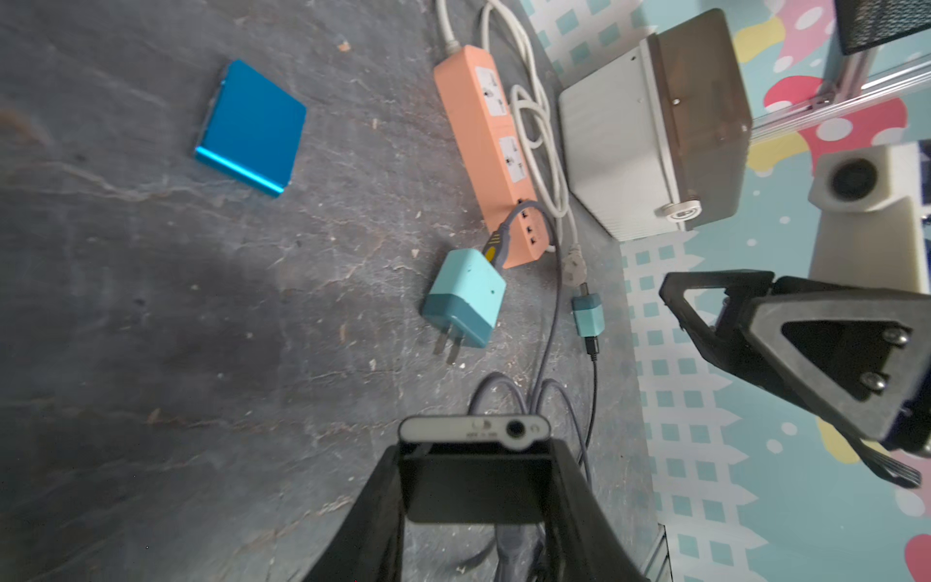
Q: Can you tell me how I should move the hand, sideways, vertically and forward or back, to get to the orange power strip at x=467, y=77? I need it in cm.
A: 0.1 cm to the left, 10.5 cm up and 20.6 cm forward, gripper frame.
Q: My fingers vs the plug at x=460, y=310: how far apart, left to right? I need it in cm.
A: 0.5 cm to the left, more or less.
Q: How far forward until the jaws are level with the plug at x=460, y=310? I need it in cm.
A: That'd be 9.3 cm.
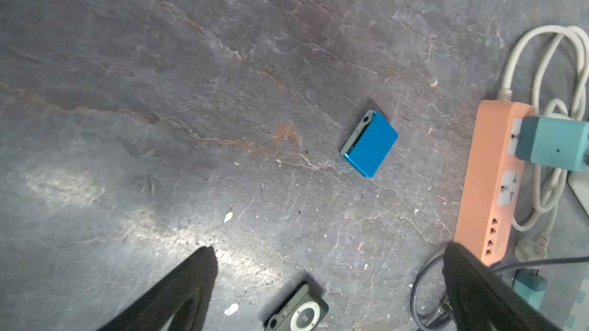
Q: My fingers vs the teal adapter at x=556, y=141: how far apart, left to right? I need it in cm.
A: 20.3 cm to the right, more or less.
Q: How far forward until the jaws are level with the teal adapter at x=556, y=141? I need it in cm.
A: That'd be 11.3 cm.
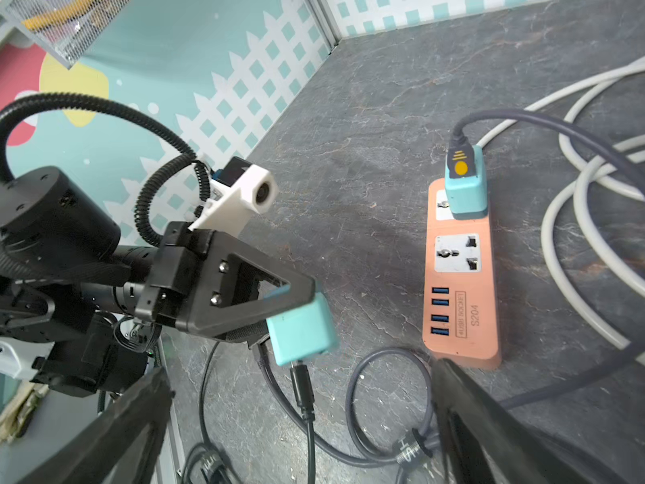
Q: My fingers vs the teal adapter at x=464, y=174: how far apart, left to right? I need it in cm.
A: 12.7 cm to the right, more or less.
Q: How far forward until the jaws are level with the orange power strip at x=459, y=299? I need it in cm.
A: That'd be 10.7 cm.
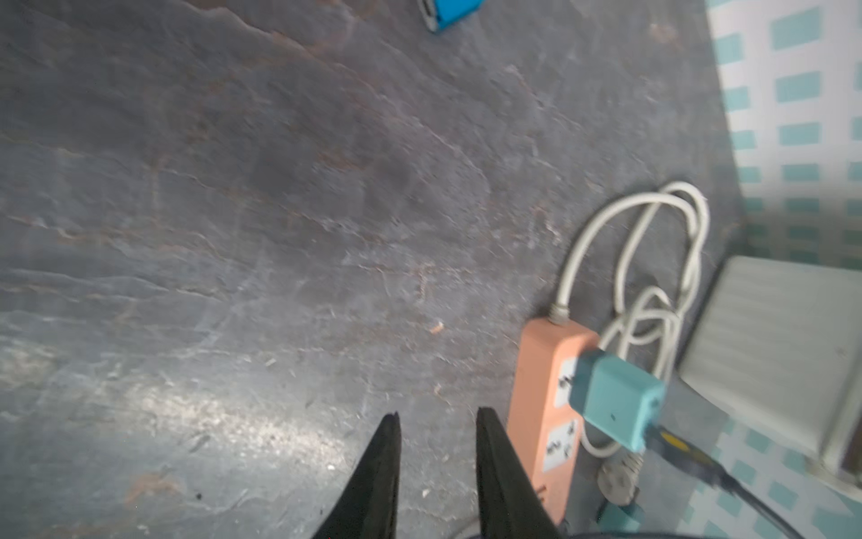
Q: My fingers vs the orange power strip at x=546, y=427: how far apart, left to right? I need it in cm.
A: 7.7 cm to the right, more or less.
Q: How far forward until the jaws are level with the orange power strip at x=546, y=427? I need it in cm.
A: That'd be 7.4 cm.
